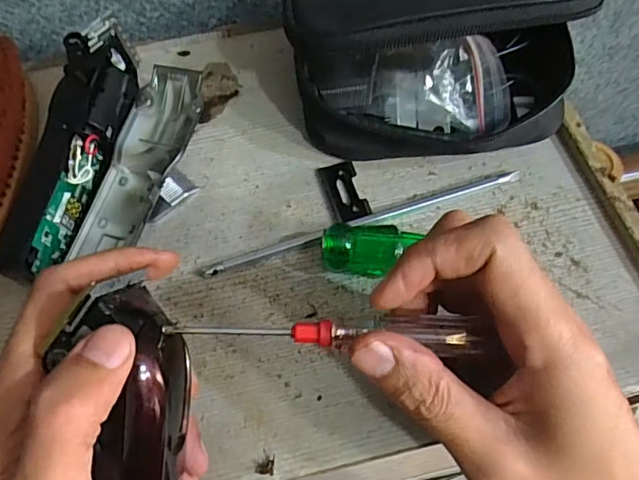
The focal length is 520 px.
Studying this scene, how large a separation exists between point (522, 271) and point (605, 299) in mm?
131

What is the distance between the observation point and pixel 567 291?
275 mm

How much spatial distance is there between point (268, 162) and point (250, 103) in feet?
0.169

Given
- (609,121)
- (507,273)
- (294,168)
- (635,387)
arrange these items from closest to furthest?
(507,273), (635,387), (294,168), (609,121)

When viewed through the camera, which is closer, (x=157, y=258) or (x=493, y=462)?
(x=493, y=462)

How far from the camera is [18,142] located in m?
0.313

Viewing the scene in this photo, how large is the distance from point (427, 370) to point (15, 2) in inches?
14.52

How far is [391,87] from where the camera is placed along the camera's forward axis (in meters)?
0.305

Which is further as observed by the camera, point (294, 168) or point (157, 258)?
point (294, 168)

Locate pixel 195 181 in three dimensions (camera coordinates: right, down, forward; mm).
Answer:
(-75, -36, 316)

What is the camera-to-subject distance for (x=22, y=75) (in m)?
0.332

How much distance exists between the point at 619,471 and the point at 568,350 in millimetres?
50

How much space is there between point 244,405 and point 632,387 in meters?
0.188

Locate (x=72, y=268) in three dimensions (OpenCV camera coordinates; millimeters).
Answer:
(-100, 12, 209)

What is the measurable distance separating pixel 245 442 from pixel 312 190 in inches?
5.72

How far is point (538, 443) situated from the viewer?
0.181m

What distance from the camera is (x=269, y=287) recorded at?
0.283m

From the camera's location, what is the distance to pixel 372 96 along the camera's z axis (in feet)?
1.008

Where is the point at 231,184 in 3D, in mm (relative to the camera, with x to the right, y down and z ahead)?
(-54, -34, 315)

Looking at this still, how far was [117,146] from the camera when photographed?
31.1 centimetres

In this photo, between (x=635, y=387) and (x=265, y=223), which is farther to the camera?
(x=265, y=223)

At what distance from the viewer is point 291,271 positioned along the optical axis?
286mm

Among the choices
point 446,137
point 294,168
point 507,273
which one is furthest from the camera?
point 294,168
